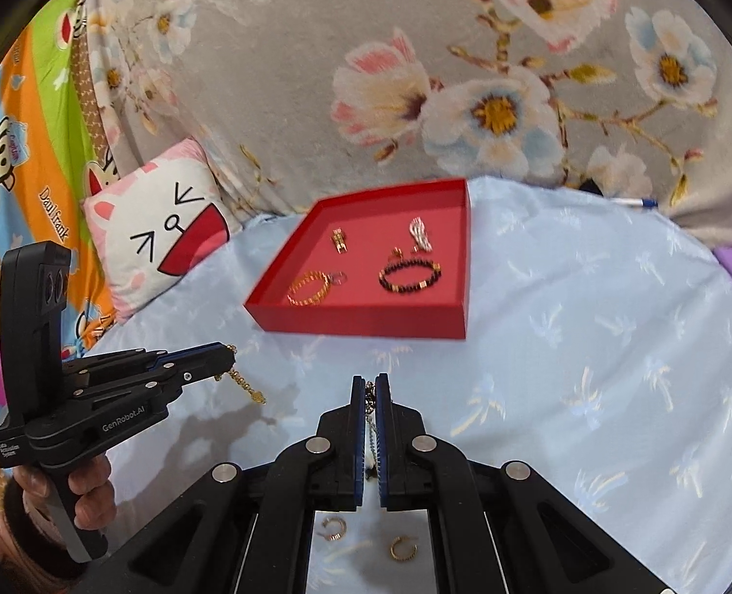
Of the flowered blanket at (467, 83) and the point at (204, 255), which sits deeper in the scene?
The point at (204, 255)
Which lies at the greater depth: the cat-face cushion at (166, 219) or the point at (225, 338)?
The cat-face cushion at (166, 219)
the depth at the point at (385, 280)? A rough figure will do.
35cm
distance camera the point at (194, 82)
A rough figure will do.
43cm
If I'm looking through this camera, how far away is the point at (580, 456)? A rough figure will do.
15cm
